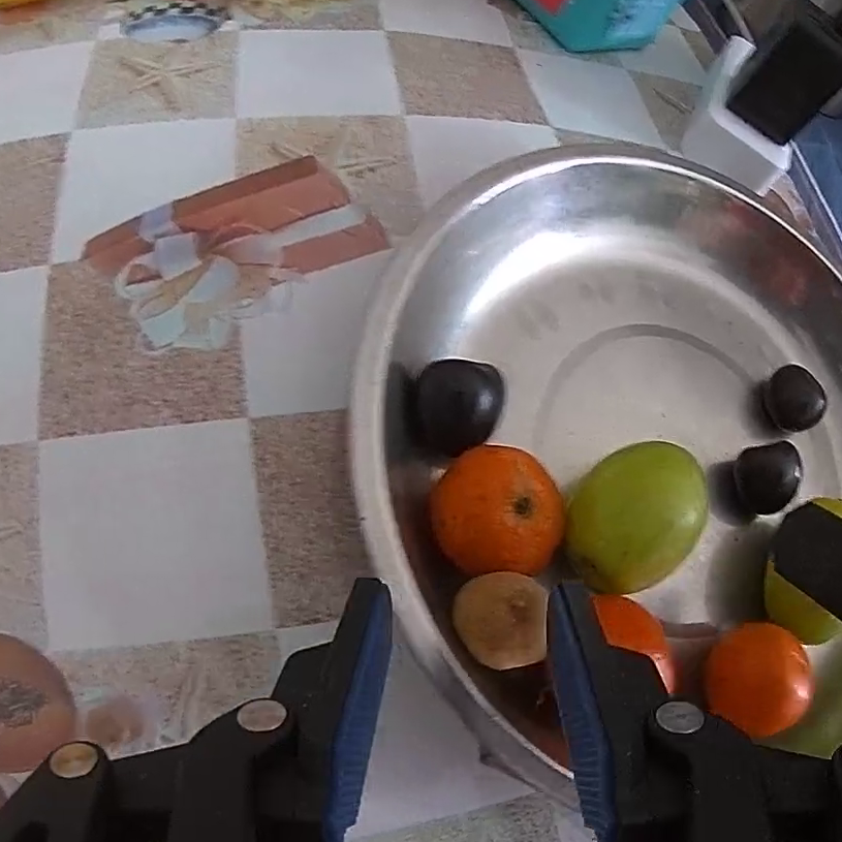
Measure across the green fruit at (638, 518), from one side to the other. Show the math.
True span ≈ 3.6 cm
Edges: (595, 467), (679, 565)
Apparent span = √((679 − 595)² + (565 − 467)²) = 129 px
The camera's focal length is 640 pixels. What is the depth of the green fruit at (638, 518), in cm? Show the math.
Depth = focal length × true span / apparent span = 640 × 3.6 / 129 = 17.9 cm
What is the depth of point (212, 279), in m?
0.19
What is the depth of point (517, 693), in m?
0.16
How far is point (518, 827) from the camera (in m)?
0.16
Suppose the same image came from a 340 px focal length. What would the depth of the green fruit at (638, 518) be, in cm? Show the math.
Depth = focal length × true span / apparent span = 340 × 3.6 / 129 = 9.5 cm
